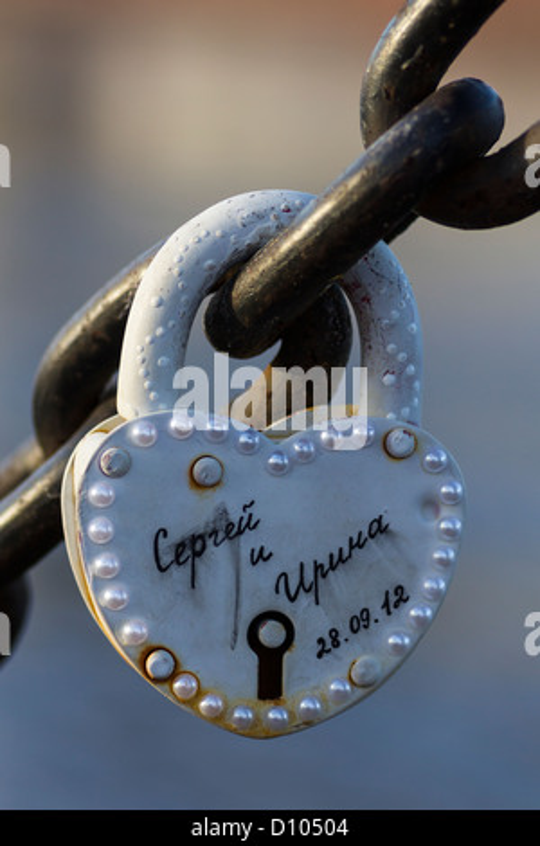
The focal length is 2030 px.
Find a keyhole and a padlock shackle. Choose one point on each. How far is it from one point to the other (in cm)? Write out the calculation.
Keyhole: at (270, 650), depth ~ 42.4 cm
Padlock shackle: at (233, 249), depth ~ 42.5 cm
Offset across the image ~ 8.4 cm
Depth offset = 42.5 - 42.4 = 0.1 cm
Straight-line distance = sqrt(offset across the image**2 + depth offset**2) = sqrt(8.4**2 + 0.1**2) = 8.4 cm
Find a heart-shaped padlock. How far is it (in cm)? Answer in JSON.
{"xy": [263, 510], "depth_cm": 42.5}
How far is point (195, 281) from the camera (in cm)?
42.7
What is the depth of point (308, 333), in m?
0.43
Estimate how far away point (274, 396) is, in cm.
44.8
